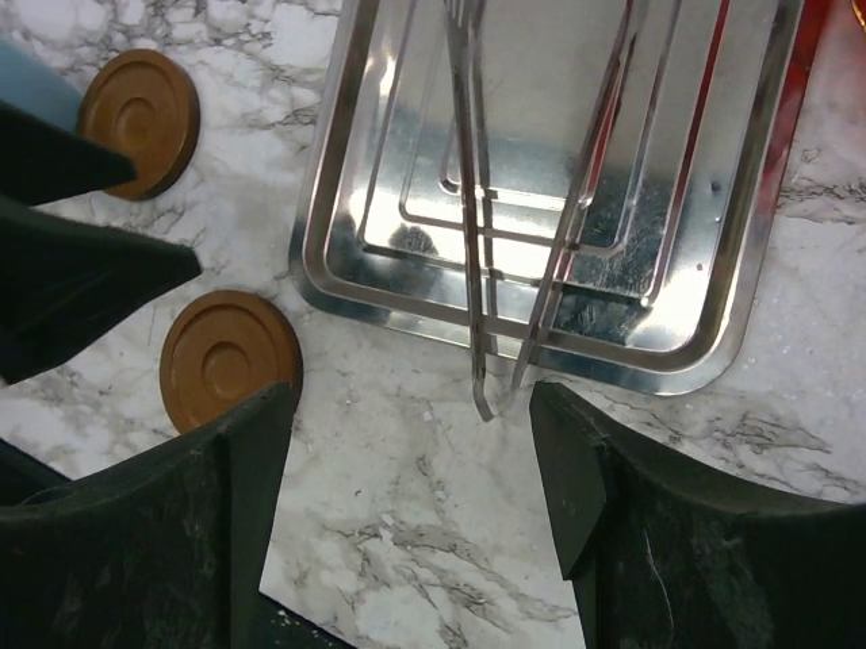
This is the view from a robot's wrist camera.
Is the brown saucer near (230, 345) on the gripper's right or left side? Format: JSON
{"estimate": "left"}
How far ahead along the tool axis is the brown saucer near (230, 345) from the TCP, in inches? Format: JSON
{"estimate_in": 5.4}
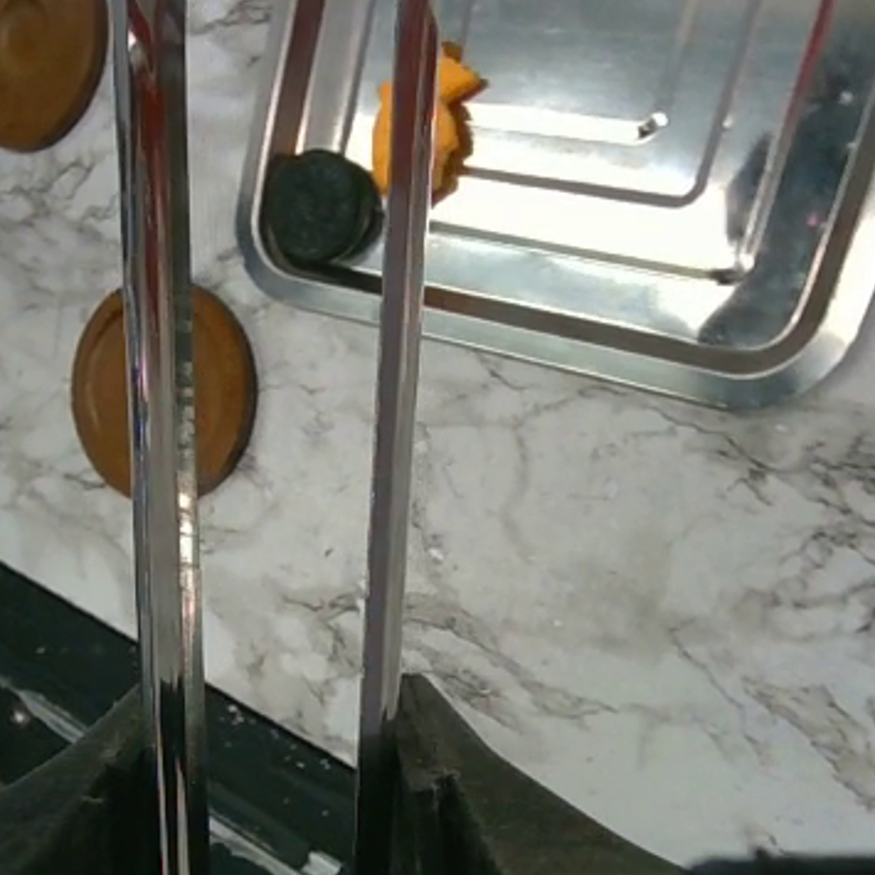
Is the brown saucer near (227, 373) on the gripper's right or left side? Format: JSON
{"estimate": "left"}
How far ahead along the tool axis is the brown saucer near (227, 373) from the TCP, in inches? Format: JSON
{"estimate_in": 10.7}
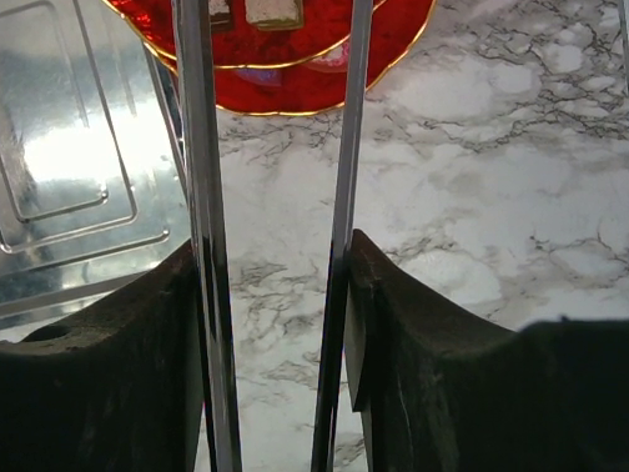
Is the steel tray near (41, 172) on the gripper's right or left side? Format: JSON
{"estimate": "left"}
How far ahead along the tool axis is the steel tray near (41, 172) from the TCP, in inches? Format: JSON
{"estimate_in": 7.7}
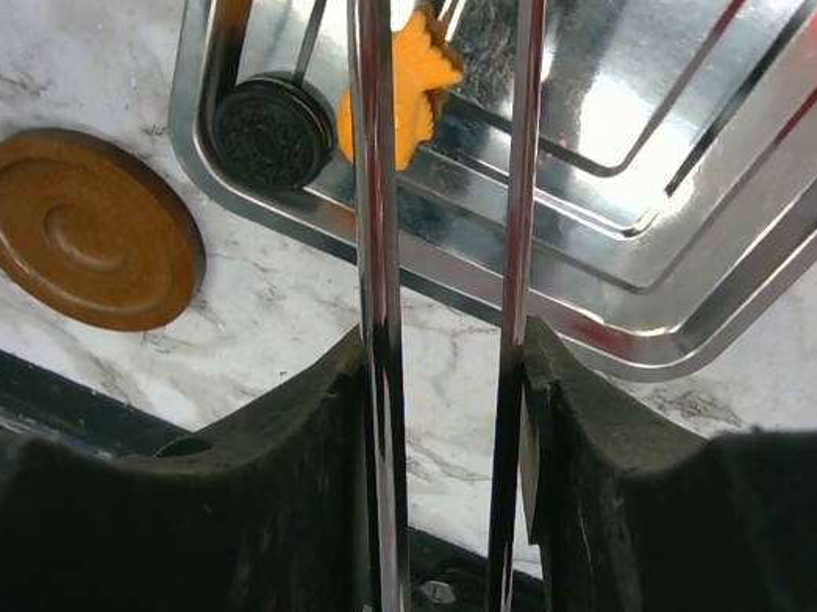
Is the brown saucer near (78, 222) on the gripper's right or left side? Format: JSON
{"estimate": "left"}
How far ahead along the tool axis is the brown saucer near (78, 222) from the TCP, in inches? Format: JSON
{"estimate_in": 4.6}
